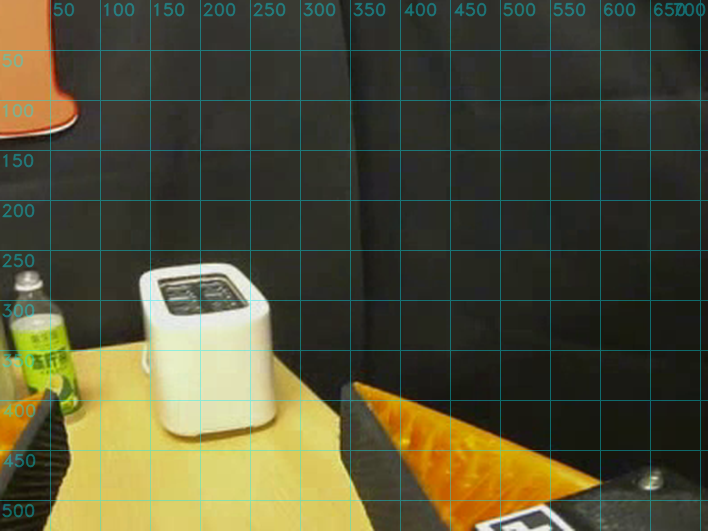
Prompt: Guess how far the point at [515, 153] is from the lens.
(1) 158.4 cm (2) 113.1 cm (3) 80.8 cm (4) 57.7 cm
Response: 3

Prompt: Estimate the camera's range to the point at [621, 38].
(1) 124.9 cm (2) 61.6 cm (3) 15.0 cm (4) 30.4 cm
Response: 2

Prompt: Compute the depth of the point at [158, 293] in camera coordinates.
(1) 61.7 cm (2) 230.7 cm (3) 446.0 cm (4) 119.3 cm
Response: 1

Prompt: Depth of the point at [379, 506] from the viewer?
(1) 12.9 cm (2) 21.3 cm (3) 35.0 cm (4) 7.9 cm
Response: 1

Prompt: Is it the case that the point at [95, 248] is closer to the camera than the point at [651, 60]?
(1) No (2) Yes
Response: 1

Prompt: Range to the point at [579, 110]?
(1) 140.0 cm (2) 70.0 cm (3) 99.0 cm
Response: 2

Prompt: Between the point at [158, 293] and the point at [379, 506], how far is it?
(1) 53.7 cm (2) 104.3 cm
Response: 1

